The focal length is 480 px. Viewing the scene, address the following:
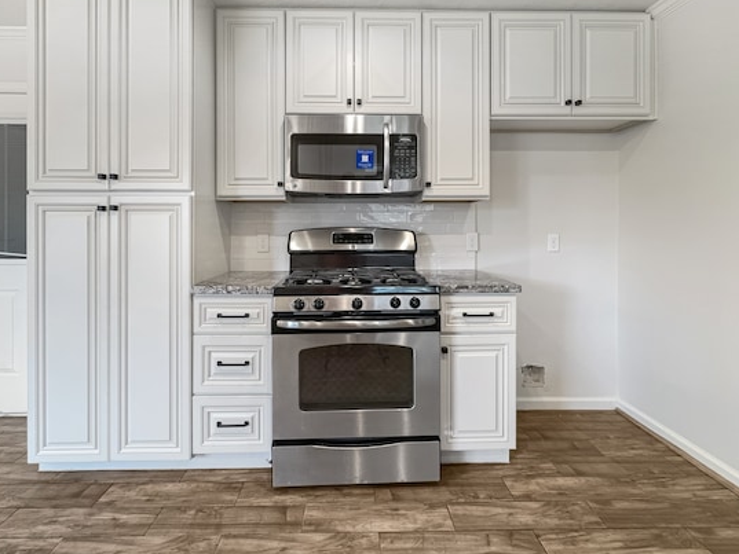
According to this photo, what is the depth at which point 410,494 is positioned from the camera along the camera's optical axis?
7.09 ft

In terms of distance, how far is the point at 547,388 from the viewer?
3249mm

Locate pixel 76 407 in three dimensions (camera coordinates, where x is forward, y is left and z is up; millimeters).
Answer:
(2278, 1414, -631)

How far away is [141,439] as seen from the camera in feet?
7.54

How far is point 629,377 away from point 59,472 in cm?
331

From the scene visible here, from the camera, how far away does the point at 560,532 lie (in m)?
1.85

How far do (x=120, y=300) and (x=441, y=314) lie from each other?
155 cm

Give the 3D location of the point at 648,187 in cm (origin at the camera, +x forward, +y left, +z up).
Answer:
(292, -165, 52)

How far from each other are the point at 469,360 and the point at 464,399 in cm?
19

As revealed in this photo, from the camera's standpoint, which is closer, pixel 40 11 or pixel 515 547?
pixel 515 547

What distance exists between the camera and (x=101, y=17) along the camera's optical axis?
229cm

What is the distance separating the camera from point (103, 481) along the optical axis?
88.1 inches

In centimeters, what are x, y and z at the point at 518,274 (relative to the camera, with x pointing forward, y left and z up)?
(323, -98, 2)

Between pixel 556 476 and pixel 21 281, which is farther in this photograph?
pixel 21 281

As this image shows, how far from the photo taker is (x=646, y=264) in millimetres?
2945

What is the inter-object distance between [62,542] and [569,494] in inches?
82.0

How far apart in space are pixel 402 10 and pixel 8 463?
3195 mm

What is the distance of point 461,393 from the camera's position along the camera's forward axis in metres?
2.39

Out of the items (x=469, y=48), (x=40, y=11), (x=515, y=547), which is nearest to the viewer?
(x=515, y=547)

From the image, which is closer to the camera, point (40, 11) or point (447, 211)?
point (40, 11)

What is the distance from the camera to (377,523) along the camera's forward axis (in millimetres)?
1919

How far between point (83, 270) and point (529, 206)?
263 cm

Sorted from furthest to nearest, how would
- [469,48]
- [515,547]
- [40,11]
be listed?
[469,48]
[40,11]
[515,547]
